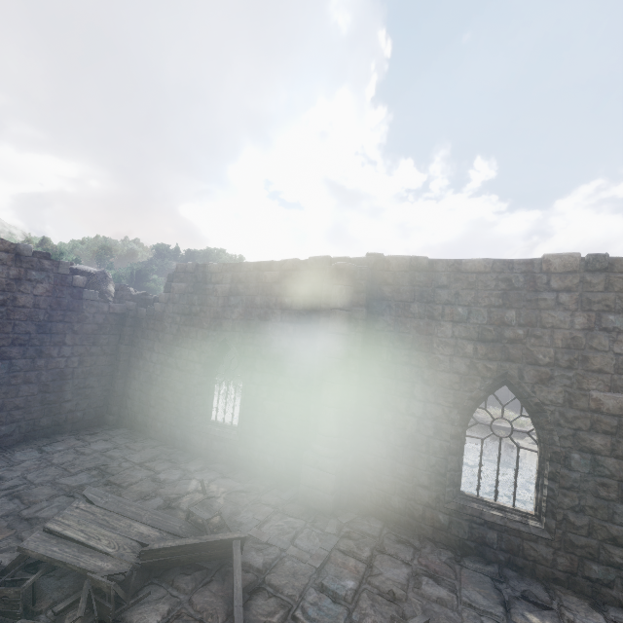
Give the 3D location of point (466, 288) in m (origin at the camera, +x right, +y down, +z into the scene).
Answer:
(3.85, -0.57, 7.73)

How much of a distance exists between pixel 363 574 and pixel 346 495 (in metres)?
2.17

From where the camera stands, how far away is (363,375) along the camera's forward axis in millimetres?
8664

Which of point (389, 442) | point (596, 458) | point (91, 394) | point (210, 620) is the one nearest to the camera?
point (210, 620)

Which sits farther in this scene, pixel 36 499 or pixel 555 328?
pixel 36 499

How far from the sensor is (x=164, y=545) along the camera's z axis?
551 centimetres

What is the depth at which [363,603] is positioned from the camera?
5535 mm

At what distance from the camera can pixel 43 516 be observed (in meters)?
7.09

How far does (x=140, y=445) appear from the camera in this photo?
11227 millimetres

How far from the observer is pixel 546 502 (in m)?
6.61

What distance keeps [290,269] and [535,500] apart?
844 cm

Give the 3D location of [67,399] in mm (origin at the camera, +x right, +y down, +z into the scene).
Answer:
(-8984, 3246, 11477)

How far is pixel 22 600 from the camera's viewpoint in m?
4.77

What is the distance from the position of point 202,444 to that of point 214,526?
13.2 feet

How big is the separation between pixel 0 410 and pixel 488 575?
46.3ft

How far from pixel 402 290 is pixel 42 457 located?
1197 cm

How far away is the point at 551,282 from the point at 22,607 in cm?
1128

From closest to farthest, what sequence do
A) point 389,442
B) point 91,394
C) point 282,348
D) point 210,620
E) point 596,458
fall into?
point 210,620 < point 596,458 < point 389,442 < point 282,348 < point 91,394

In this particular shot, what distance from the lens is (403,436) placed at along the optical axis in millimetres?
8047

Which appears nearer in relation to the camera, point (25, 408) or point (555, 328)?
point (555, 328)

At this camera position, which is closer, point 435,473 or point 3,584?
point 3,584

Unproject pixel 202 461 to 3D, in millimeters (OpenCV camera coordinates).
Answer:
(-3669, 5085, 10531)

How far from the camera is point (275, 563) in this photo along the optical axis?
20.4 ft
